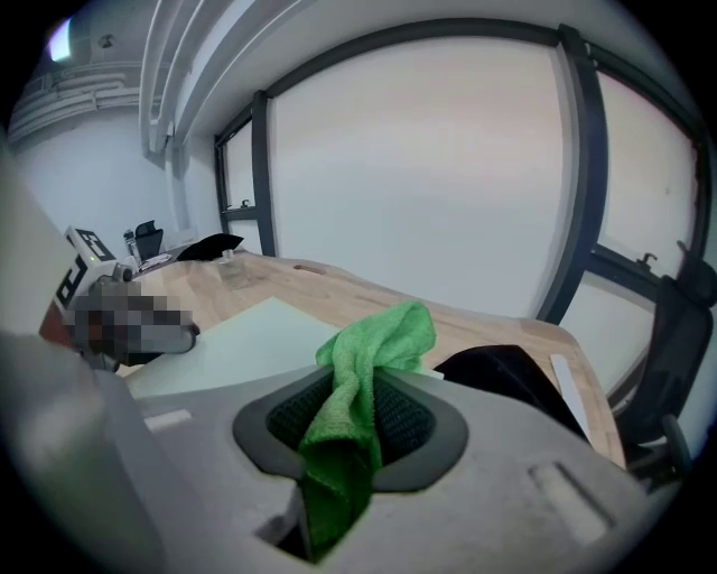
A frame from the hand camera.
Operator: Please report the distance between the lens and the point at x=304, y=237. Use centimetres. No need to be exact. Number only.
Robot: 103
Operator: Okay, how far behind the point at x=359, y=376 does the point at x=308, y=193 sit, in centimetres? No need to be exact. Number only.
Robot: 79
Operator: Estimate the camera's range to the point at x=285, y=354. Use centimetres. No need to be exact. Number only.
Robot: 15
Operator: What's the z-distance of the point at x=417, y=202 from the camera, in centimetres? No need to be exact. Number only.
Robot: 62
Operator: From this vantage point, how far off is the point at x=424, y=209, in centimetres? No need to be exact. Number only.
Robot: 61
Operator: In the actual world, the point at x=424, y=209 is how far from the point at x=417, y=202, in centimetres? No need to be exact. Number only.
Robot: 4
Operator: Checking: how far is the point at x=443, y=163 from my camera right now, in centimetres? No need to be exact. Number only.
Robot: 50
